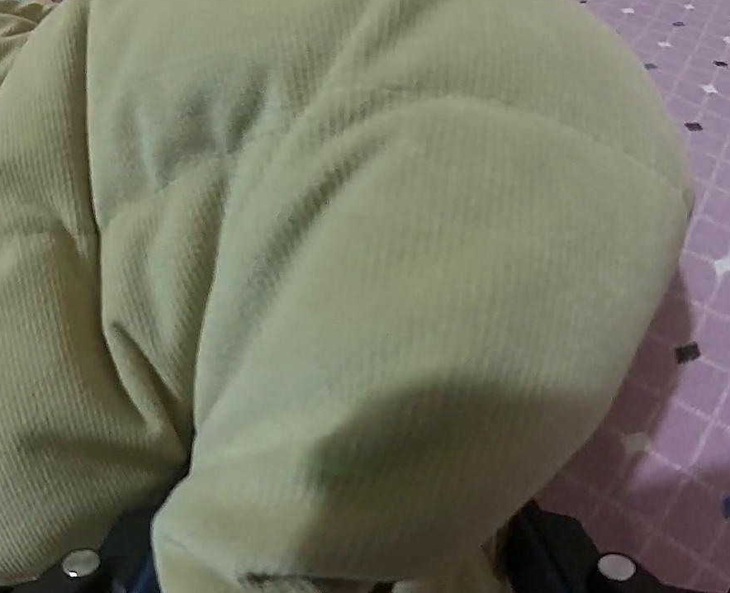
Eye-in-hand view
closer: the point at (x=623, y=538) or the point at (x=43, y=328): the point at (x=43, y=328)
Euclidean the point at (x=690, y=256)–the point at (x=623, y=538): 9.7 centimetres
lens-to-point at (x=585, y=525) distance: 11.4 centimetres
which nearer the point at (x=68, y=221) or the point at (x=690, y=256): the point at (x=68, y=221)
the point at (x=24, y=182) depth: 8.2 centimetres
the point at (x=585, y=525) → the point at (x=43, y=328) length: 13.2 centimetres
